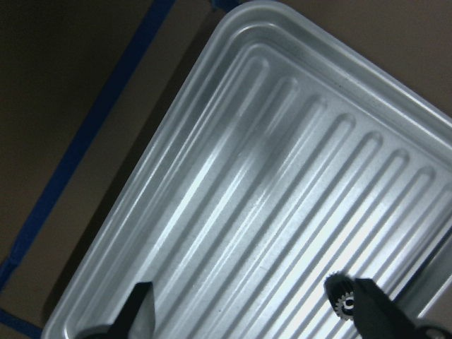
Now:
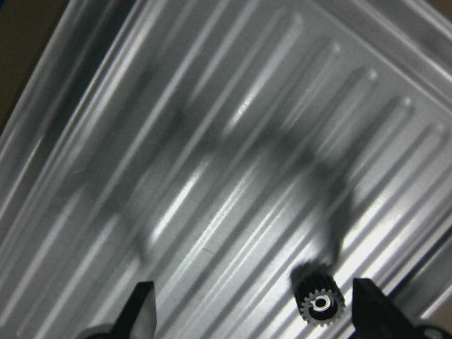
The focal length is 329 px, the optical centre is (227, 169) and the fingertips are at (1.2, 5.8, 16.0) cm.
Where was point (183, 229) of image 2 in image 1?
[245, 253]
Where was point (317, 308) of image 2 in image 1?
[347, 307]
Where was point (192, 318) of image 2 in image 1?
[251, 320]
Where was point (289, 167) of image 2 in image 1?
[322, 206]
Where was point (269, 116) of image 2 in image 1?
[306, 169]
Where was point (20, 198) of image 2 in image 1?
[123, 237]
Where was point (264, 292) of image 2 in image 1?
[305, 297]
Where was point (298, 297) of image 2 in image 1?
[332, 299]
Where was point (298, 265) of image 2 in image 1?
[330, 275]
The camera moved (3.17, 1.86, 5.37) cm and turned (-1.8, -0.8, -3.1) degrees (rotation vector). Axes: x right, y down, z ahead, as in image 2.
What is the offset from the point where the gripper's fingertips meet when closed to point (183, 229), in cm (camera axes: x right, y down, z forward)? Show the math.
Same point in image 1: (245, 253)
Lens distortion: small
Corrected for the turn = (245, 253) rotated by (1.8, 0.8, 3.1) degrees = (245, 243)
Disparity in x = 245 − 183 = 62 px
Pixels from centre = 245 − 227 = 18 px
Depth = (focal length × move right − pixels from centre × move ahead) ÷ disparity = (329 × 3.17 − 18 × 5.37) ÷ 62 = (1042.93 − 96.66) ÷ 62 = 946.27 ÷ 62 = 15.3 cm
Right of the camera = (x − centre x) × depth ÷ focal length = (183 − 227) × 15.3 ÷ 329 = -2.0 cm
Down from the camera = (y − centre y) × depth ÷ focal length = (229 − 169) × 15.3 ÷ 329 = 2.8 cm
Offset = (right, down, depth) − fingertips = (-2.0, 2.8, 15.3) − (1.2, 5.8, 16.0) = (-3.2, -3.0, -0.7) cm
Would closing now pinch that exact spot? no
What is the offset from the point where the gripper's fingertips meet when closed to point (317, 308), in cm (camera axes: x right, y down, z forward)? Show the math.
Same point in image 1: (347, 307)
Lens distortion: small
Corrected for the turn = (347, 307) rotated by (1.8, 0.8, 3.1) degrees = (343, 302)
Disparity in x = 343 − 317 = 26 px
Pixels from centre = 343 − 227 = 116 px
Depth = (focal length × move right − pixels from centre × move ahead) ÷ disparity = (329 × 3.17 − 116 × 5.37) ÷ 26 = (1042.93 − 622.92) ÷ 26 = 420.01 ÷ 26 = 16.2 cm
Right of the camera = (x − centre x) × depth ÷ focal length = (317 − 227) × 16.2 ÷ 329 = 4.4 cm
Down from the camera = (y − centre y) × depth ÷ focal length = (308 − 169) × 16.2 ÷ 329 = 6.8 cm
Offset = (right, down, depth) − fingertips = (4.4, 6.8, 16.2) − (1.2, 5.8, 16.0) = (3.2, 1.0, 0.2) cm
Would closing now pinch that exact spot? maybe
